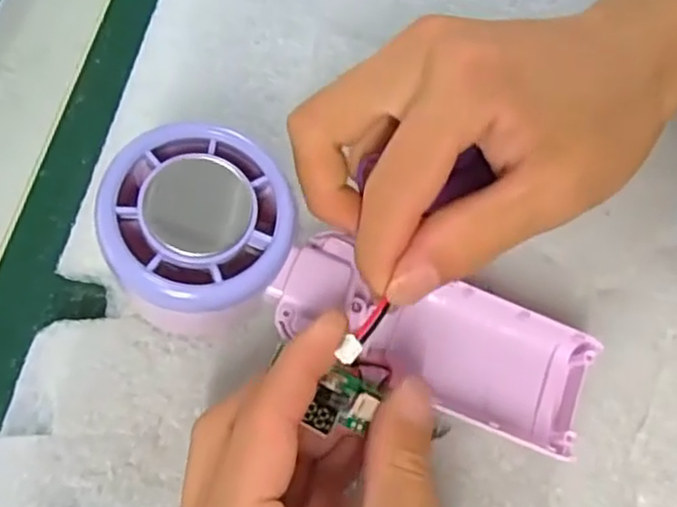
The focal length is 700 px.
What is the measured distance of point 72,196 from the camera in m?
0.263

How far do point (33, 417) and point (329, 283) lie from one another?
0.354 ft

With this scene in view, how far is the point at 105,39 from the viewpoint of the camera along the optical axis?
277 mm

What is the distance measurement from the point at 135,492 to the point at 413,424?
0.096 meters

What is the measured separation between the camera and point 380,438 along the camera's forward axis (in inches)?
7.56

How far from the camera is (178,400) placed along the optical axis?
0.766 feet

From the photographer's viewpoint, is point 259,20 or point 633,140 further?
point 259,20

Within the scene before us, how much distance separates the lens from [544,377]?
9.46 inches

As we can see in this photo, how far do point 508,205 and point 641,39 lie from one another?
7.6cm

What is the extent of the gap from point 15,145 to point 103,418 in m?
0.112

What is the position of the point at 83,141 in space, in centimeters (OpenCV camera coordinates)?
(-9.8, -4.3, 26.9)

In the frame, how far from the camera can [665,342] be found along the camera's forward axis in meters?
0.256

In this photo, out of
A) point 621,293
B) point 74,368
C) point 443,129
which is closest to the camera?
point 443,129

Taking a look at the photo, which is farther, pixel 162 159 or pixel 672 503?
pixel 672 503

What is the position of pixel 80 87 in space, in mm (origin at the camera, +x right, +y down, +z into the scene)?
(-102, -65, 274)

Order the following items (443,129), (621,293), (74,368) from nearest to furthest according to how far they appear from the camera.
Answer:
(443,129), (74,368), (621,293)

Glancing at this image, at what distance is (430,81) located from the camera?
189 millimetres

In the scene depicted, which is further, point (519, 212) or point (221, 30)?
point (221, 30)

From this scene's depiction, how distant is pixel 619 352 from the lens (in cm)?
25.3

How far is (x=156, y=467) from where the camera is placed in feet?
0.752

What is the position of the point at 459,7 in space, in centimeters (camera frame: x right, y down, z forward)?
(5.0, -10.1, 28.7)

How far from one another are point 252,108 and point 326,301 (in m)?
0.090
